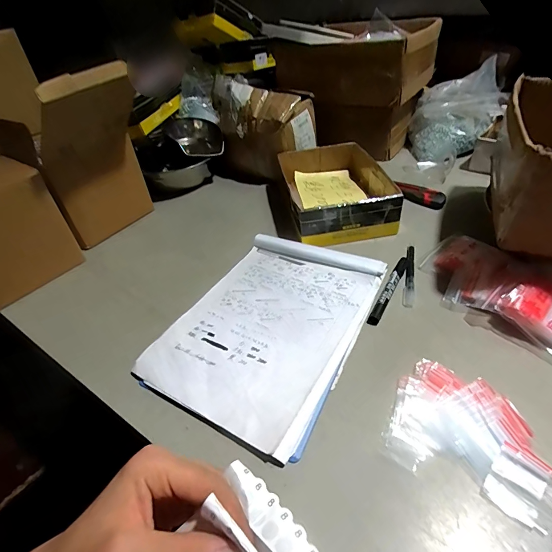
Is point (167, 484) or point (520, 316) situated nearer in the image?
point (167, 484)

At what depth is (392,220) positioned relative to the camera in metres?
0.57

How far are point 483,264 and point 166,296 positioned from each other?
0.63 meters

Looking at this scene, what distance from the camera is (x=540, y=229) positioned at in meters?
0.39

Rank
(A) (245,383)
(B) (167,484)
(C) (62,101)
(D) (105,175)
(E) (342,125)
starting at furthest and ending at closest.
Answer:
1. (E) (342,125)
2. (D) (105,175)
3. (C) (62,101)
4. (A) (245,383)
5. (B) (167,484)

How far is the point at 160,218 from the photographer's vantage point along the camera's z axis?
0.75 meters

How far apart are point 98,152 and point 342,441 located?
2.046 feet

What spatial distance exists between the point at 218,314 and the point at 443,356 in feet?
0.96

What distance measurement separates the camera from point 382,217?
22.23 inches

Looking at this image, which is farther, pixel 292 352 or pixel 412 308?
pixel 412 308

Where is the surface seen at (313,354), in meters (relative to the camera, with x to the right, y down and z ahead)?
(0.045, 0.094, 0.411)

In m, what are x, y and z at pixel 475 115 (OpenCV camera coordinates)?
(0.433, -0.349, 0.745)

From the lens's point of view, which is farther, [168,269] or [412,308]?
[168,269]

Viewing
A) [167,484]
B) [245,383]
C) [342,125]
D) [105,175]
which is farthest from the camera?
[342,125]

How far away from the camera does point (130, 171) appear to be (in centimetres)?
75.0

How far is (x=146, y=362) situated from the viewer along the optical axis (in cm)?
42.6

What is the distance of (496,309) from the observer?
418 mm

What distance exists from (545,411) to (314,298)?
0.28m

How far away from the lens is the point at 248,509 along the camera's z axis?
21.0 centimetres

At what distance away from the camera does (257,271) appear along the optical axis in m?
0.54

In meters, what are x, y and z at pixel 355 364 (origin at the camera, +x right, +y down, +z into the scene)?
(0.095, 0.106, 0.408)

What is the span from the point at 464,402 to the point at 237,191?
0.63 m

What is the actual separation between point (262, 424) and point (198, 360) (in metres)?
0.12
